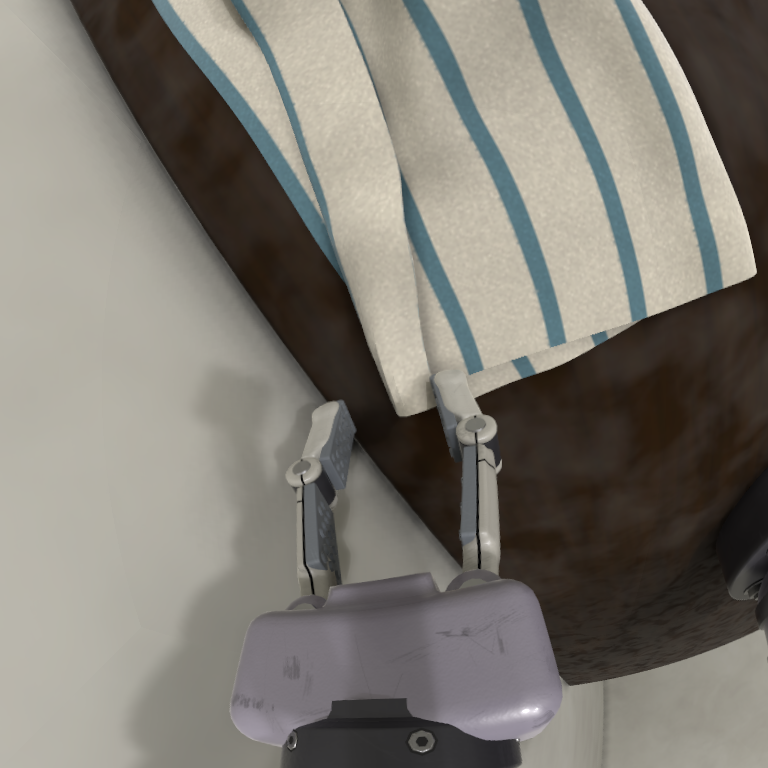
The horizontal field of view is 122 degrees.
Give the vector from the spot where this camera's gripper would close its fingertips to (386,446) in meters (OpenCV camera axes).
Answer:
(-0.001, 0.021, 0.075)

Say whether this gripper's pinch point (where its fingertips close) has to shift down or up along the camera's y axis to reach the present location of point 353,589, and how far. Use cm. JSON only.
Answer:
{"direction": "down", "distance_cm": 2.4}

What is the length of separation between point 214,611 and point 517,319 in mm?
167

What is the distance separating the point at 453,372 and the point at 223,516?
0.105 metres

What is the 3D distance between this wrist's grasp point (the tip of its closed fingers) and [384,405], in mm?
59

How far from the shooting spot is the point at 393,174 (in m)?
0.116

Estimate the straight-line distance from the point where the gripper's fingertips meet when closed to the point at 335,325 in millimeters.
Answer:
63

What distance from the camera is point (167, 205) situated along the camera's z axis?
0.477 ft

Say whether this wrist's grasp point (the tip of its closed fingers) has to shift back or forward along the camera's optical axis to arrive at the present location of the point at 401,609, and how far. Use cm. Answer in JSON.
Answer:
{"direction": "back", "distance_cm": 7.8}

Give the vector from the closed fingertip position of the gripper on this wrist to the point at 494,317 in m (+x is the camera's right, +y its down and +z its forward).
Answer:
(0.044, -0.043, 0.017)

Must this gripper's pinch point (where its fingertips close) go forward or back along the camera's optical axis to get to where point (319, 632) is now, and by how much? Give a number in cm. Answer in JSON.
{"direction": "back", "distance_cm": 7.9}

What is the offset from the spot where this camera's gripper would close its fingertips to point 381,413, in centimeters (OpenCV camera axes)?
(-0.4, 0.1, 6.2)

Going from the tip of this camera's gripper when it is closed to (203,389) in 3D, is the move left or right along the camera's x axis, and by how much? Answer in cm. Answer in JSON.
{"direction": "left", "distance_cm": 7.9}

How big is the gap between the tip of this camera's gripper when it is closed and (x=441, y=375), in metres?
0.026

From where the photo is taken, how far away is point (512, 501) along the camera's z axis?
20.7 centimetres

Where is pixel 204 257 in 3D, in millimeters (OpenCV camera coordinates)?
(-92, -65, 160)

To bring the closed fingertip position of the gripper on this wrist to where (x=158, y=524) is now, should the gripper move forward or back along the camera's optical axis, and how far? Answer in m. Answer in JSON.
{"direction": "back", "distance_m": 0.028}

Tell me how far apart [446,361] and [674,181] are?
0.129 meters

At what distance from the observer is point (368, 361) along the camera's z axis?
0.175 meters

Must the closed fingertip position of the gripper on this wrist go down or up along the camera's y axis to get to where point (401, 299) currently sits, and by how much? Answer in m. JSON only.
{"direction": "up", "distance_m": 0.047}
